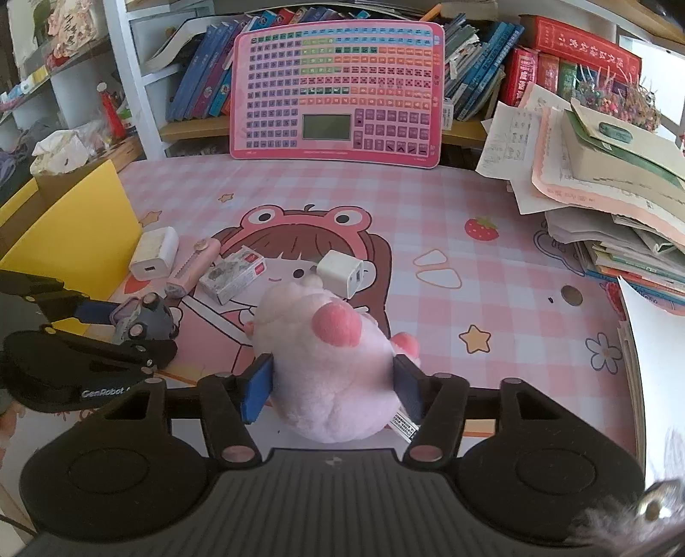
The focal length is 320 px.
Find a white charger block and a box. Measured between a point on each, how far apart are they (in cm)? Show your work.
White charger block: pixel (158, 246), depth ~ 28.6 cm
Box: pixel (231, 275), depth ~ 26.5 cm
Offset across the image ~ 9.3 cm
Depth offset = 28.6 - 26.5 = 2.1 cm
Distance = sqrt(offset across the image**2 + depth offset**2) = sqrt(9.3**2 + 2.1**2) = 9.5 cm
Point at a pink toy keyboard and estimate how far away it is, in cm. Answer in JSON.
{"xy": [348, 89], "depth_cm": 38.1}
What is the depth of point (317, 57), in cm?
37.0
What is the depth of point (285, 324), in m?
0.134
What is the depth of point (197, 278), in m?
0.282
